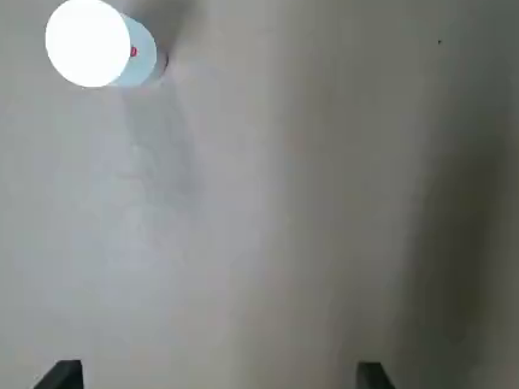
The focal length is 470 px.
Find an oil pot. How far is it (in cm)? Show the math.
Pixel: (90, 43)
Edge pixels: (81, 86), (123, 14)
Size in the image = sqrt((123 - 81)^2 + (86 - 14)^2) = 83 px
Real size ≈ 5.8 cm
Distance = focal length * real size / size in the image = 470 * 5.8 / 83 = 32.8 cm
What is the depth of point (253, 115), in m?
0.513
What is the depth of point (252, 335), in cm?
58.7
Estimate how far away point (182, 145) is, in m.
0.520
